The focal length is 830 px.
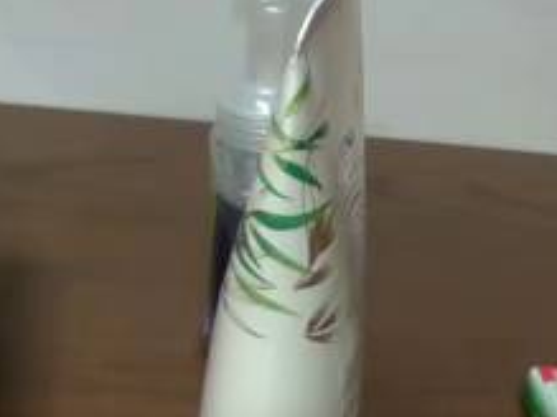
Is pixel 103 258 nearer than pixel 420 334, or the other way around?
pixel 420 334

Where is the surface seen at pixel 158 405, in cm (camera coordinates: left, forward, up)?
(5.2, 35.5, -8.6)

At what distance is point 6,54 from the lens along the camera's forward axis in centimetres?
59.4

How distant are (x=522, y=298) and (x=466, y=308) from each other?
0.038 metres

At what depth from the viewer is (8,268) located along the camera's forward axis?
43.3 centimetres

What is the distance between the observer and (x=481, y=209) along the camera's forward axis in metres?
0.545

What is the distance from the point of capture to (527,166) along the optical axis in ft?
2.017

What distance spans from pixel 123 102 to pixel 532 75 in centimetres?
30.0

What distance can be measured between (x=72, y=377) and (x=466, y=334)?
19.7cm

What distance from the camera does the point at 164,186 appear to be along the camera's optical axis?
0.531 m

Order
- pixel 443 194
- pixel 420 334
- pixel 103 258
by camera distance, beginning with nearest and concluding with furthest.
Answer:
pixel 420 334, pixel 103 258, pixel 443 194

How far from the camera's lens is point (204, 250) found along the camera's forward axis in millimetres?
468

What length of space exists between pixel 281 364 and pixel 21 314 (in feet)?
0.776

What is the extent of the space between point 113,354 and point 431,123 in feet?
1.094

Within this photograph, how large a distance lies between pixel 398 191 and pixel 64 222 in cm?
21.8

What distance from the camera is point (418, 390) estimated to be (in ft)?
1.246

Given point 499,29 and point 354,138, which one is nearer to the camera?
point 354,138

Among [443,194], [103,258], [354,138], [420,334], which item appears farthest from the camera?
[443,194]

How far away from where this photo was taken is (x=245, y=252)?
0.658ft

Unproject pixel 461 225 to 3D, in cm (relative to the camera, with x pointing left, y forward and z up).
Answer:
(-11.7, 52.4, -1.1)

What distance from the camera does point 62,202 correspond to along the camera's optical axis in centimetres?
49.8

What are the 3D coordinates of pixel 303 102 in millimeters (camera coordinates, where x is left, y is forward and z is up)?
(-6, 182, 23)

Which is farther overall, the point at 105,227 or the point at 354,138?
the point at 105,227
